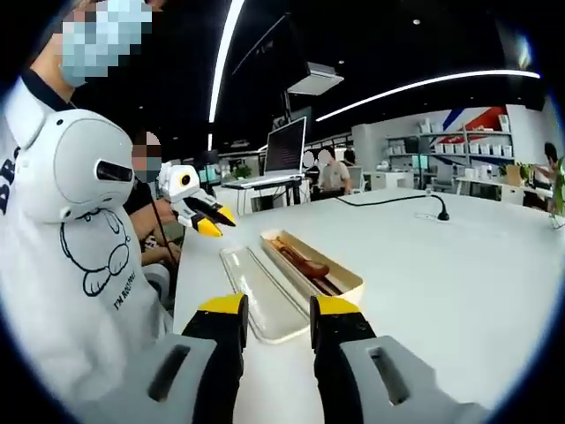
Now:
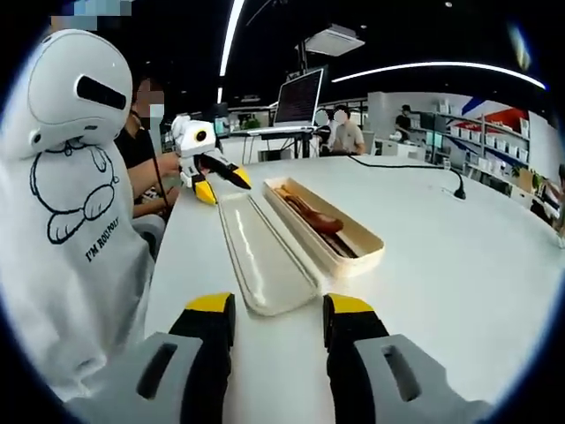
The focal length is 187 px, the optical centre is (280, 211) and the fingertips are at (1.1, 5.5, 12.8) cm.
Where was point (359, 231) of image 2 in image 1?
[343, 273]
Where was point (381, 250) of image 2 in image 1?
[362, 285]
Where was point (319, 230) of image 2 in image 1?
[310, 276]
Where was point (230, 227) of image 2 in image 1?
[235, 277]
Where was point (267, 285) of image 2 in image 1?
[270, 322]
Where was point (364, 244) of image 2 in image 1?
[347, 282]
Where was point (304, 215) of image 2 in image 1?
[296, 263]
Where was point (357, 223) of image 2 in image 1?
[341, 267]
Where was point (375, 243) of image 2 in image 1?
[356, 280]
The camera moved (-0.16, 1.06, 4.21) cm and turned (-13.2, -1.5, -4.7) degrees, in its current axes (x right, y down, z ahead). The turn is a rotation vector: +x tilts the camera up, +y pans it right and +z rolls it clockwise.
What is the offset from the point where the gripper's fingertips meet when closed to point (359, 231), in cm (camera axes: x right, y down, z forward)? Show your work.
Same point in image 1: (343, 273)
Lens distortion: small
Without the rotation = (343, 273) rotated by (13.2, 1.5, 4.7) degrees = (342, 233)
Parallax in x = 342 - 359 = -17 px
Pixels from centre = 342 - 280 = 62 px
Depth = (focal length * move right - pixels from centre * move ahead) / parallax = (187 * (-0.16) - 62 * 4.21) / (-17) = (-29.92 - 261.02) / (-17) = -290.94 / (-17) = 17.1 cm
Right of the camera ~ 7.8 cm
Down from the camera ~ 2.0 cm
From the fingertips = (right, down, depth) - fingertips = (7.8, 2.0, 17.1) - (1.1, 5.5, 12.8) = (6.7, -3.5, 4.3) cm
Would closing now pinch that exact spot? no
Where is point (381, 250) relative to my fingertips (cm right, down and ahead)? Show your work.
Same point in image 1: (362, 285)
Lens distortion: too large to triangulate
Depth by eye ~ 13.6 cm
Right of the camera ~ 8.4 cm
Down from the camera ~ 3.2 cm
From the fingertips = (right, down, depth) - fingertips = (8.4, 3.2, 13.6) - (1.1, 5.5, 12.8) = (7.3, -2.3, 0.8) cm
Would closing now pinch that exact spot? no
